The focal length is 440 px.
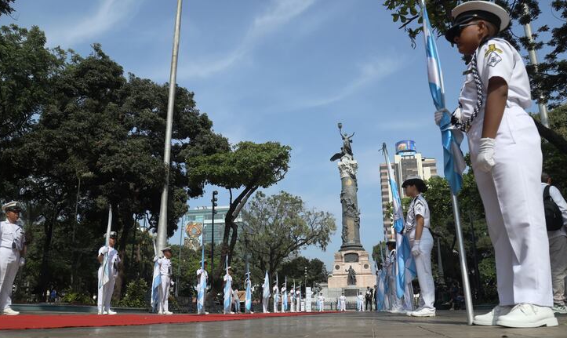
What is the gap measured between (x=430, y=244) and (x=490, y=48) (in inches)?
155

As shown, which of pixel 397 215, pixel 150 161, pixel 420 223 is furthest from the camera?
pixel 150 161

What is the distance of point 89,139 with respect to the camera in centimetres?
1979

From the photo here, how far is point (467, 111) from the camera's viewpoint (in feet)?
11.2

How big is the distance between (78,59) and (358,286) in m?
28.9

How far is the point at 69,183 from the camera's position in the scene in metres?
20.7

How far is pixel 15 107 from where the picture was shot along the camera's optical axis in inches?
742

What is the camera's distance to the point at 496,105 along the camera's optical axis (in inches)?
119

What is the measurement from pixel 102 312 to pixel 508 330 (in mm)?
10059

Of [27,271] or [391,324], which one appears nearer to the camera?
[391,324]

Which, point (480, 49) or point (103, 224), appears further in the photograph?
point (103, 224)

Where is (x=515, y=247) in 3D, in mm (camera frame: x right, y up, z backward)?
(1567, -530, -2981)

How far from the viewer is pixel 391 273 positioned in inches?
504

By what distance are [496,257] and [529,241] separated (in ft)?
1.54

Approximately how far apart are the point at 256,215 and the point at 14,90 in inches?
785

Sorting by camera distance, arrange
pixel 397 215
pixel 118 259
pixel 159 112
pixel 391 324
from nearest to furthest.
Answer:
pixel 391 324 < pixel 397 215 < pixel 118 259 < pixel 159 112

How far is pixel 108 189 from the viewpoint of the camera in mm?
19915

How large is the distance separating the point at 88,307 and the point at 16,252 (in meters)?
7.05

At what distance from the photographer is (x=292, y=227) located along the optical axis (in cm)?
3418

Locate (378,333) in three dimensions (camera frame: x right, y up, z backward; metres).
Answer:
(0.56, -0.98, -2.60)

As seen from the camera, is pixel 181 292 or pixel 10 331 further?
pixel 181 292

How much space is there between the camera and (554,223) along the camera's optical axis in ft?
18.8

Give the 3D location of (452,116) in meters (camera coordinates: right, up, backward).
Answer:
(1.38, 0.43, -3.59)
